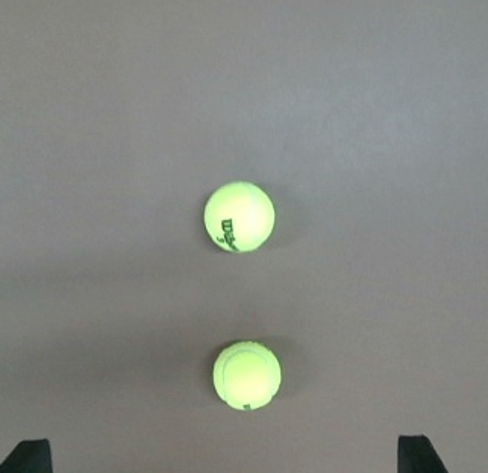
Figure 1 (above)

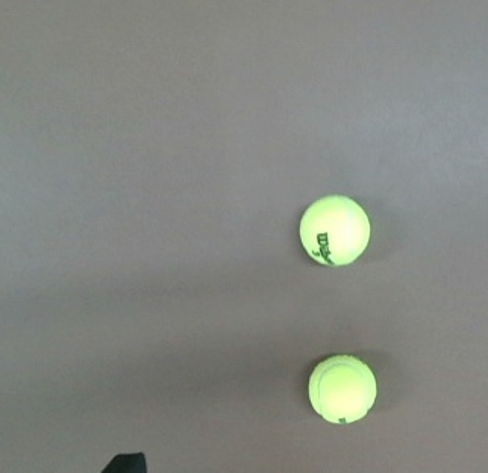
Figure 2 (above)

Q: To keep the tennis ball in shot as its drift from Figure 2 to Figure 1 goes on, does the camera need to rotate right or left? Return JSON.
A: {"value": "left"}
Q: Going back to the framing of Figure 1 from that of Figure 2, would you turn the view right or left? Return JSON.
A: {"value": "right"}
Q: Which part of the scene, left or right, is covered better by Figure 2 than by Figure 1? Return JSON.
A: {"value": "left"}
